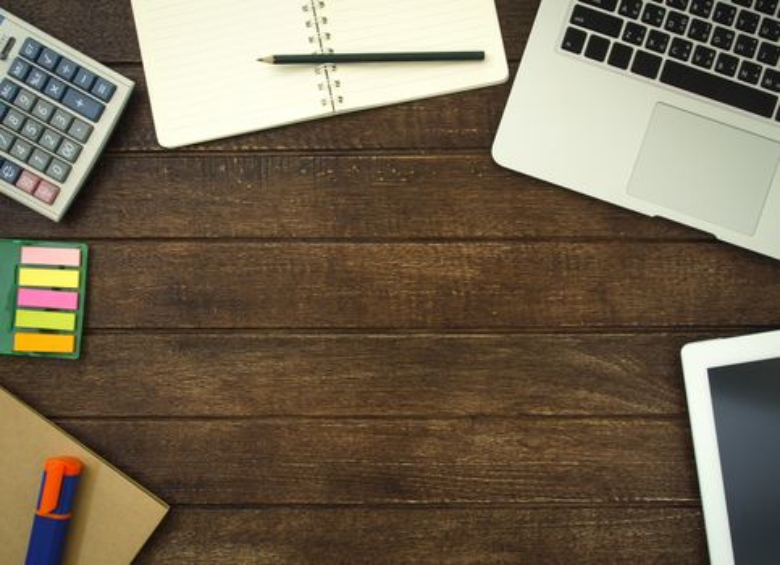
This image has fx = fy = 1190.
1. How far off is the laptop key at (x=596, y=21) from whoever took this picture?
about 0.929 m
2. Guess how far the orange sticky note at (x=44, y=344) is from the lens.
about 0.937 m
3. Tell me how far into the scene the spot at (x=761, y=110) sits, measured from the camera.
about 0.920 m
4. How far from the pencil at (x=372, y=57) is the yellow sticky note at (x=49, y=278)?
about 0.309 m
